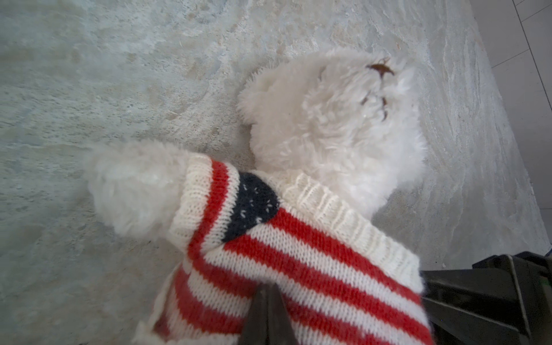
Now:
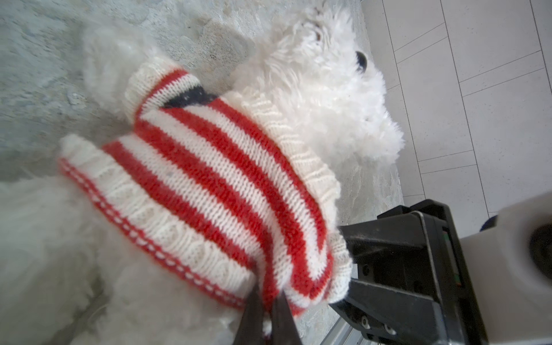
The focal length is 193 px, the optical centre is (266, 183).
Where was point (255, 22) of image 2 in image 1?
[310, 48]
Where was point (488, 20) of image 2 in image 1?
out of view
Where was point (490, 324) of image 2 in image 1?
out of view
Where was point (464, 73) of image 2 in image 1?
out of view
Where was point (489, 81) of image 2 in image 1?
out of view
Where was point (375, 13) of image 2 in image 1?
out of view
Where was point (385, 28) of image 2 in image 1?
out of view
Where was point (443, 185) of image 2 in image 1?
out of view
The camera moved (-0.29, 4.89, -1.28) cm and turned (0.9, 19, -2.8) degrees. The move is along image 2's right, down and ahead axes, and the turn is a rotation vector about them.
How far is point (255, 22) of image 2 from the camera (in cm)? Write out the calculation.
Same point in image 1: (310, 48)
Lens distortion: small, but non-square pixels can throw off triangulation
Depth by eye ≈ 24.4 cm
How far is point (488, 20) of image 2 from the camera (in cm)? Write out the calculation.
Same point in image 1: out of view, so can't triangulate
Depth by eye ≈ 47.8 cm
